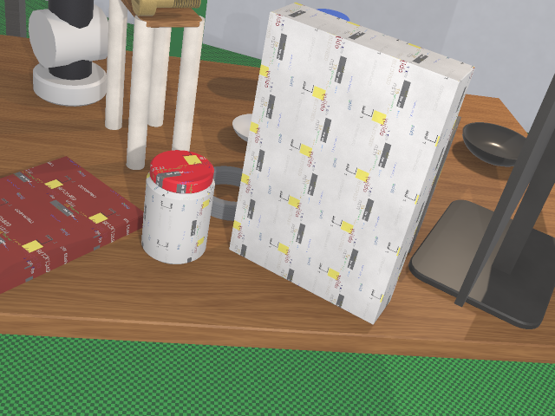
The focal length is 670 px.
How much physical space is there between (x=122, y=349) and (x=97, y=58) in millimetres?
910

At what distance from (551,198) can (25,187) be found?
77.9 cm

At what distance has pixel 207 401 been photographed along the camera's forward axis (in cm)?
163.3

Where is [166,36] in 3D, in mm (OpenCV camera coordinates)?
(-156, -242, 949)

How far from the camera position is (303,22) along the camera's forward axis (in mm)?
640

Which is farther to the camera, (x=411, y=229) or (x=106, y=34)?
(x=106, y=34)

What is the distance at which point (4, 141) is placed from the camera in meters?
0.921

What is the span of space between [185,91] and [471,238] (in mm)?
431

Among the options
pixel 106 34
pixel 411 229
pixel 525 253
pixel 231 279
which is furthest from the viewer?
pixel 106 34

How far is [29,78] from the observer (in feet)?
3.558

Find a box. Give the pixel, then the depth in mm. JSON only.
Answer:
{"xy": [342, 155], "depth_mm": 675}

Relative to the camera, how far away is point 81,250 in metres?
0.753

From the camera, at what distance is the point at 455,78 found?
588 millimetres

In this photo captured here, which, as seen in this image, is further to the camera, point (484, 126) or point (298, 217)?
point (484, 126)

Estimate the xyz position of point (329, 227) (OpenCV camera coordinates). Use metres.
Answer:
(0.055, 0.021, 0.722)

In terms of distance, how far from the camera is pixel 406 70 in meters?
0.604

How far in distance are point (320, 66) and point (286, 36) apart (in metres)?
0.044

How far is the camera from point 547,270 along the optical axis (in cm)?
87.8
